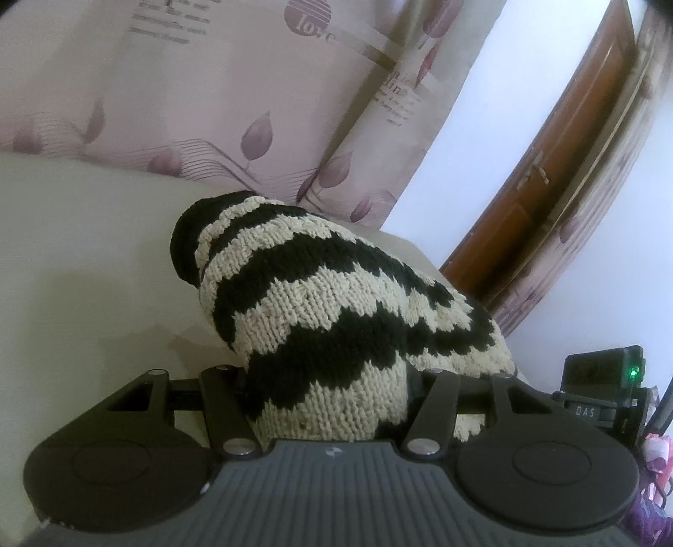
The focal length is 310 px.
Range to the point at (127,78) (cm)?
30.4
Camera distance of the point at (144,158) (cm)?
41.8
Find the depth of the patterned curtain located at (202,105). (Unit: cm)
40.7
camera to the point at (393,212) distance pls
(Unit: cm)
80.0
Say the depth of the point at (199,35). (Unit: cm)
30.4
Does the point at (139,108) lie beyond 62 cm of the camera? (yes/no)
No
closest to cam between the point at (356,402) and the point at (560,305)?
point at (356,402)
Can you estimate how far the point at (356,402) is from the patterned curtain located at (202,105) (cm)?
49.9
